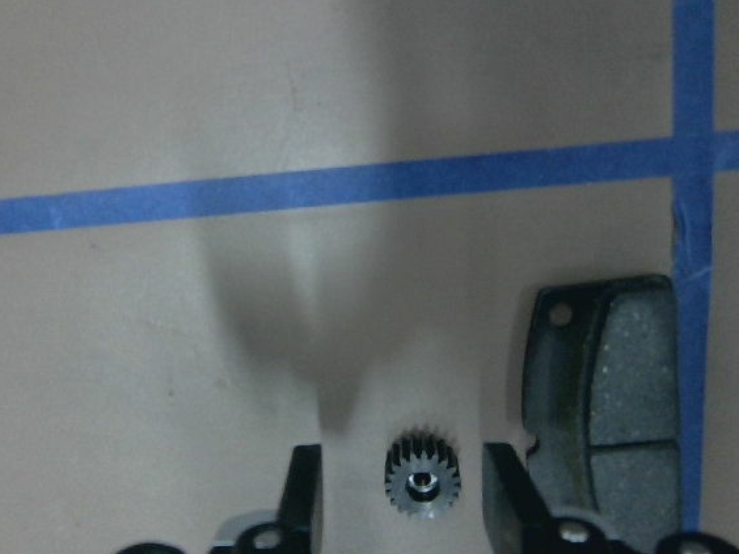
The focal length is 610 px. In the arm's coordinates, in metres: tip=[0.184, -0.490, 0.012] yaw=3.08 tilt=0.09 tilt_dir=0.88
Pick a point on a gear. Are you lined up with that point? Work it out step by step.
Gear: pixel (422, 465)
Spot straight below the gripper: (401, 453)
Offset right in the picture ≈ 0.006 m
Offset up in the picture ≈ -0.003 m
Picture right, in the arm's axes = (cos(yaw), sin(yaw)) = (cos(3.08), sin(3.08)) = (-0.998, 0.062)
Picture up, in the arm's axes = (-sin(yaw), cos(yaw)) = (-0.062, -0.998)
Move = offset right * picture right + offset up * picture up = 0.006 * (-0.998, 0.062) + (-0.003) * (-0.062, -0.998) = (-0.006, 0.003) m
New position = tip + move = (0.184, -0.490) + (-0.006, 0.003) = (0.178, -0.487) m
Length of the move = sqrt((-0.006)^2 + 0.003^2) = 0.007 m
Lined up (within 0.02 m)? 0.007 < 0.02, so yes
